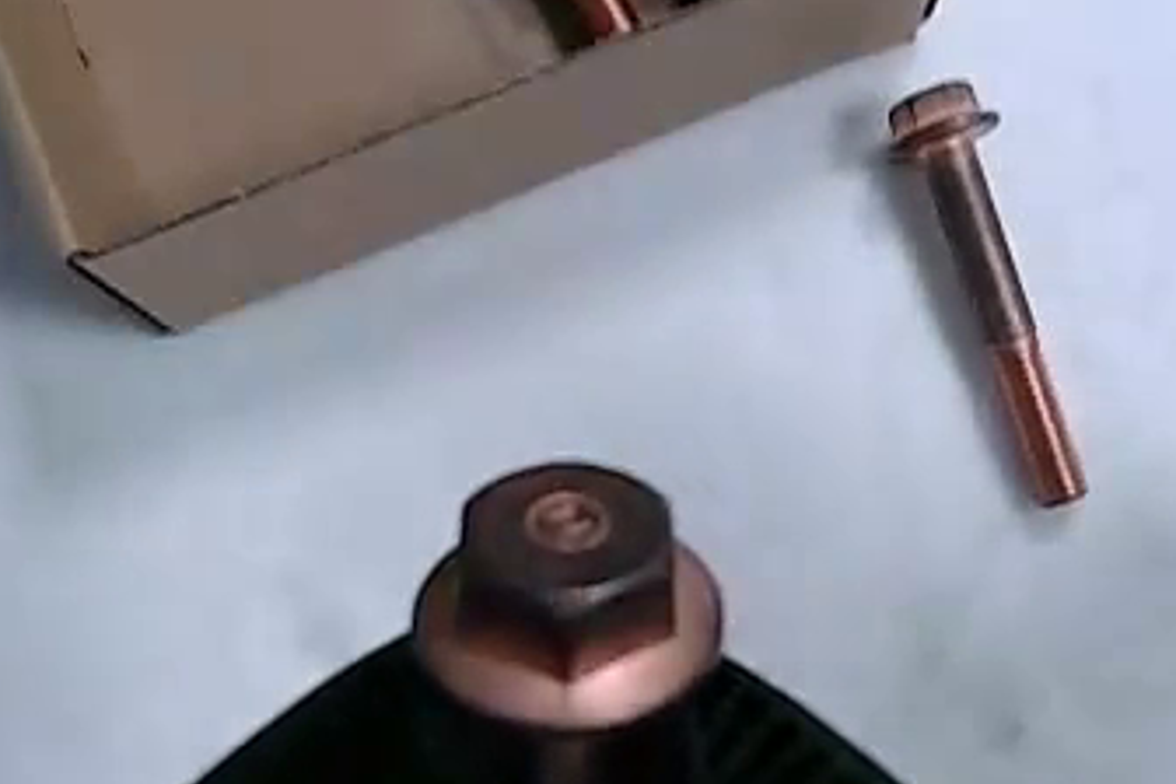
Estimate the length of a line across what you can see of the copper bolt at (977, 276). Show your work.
Real size ≈ 7.6 cm
Edges: (931, 88), (1033, 503)
Size in the image = √((1033 - 931)² + (503 - 88)²) = 427 px
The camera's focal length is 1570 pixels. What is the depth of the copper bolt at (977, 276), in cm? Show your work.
Depth = focal length × real size / size in the image = 1570 × 7.6 / 427 = 27.9 cm
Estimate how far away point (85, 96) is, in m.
0.29
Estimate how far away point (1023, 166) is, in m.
0.29
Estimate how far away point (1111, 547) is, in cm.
28.1
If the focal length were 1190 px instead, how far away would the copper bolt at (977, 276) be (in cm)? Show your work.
Depth = focal length × real size / size in the image = 1190 × 7.6 / 427 = 21.2 cm
